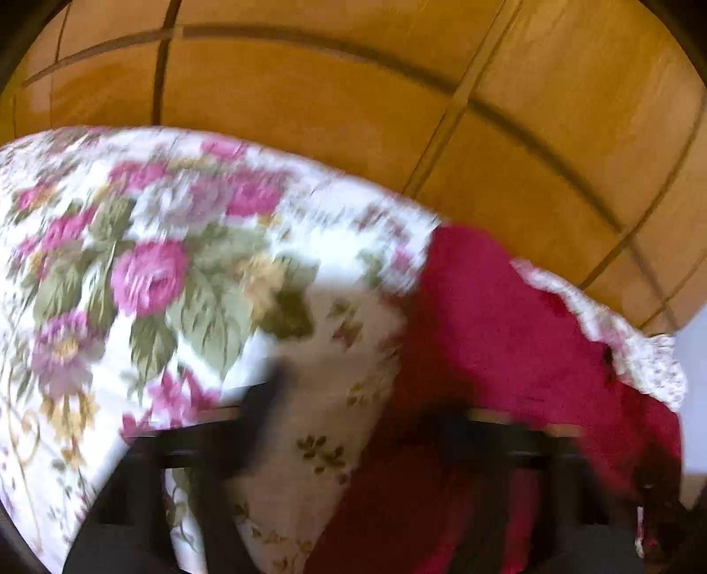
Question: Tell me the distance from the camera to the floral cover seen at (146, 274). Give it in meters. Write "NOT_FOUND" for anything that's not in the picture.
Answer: 0.122

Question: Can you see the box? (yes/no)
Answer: no

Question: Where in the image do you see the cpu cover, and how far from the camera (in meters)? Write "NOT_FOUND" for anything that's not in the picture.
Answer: NOT_FOUND

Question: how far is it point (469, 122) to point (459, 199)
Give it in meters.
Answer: 0.108

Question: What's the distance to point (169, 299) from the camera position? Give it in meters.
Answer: 0.121

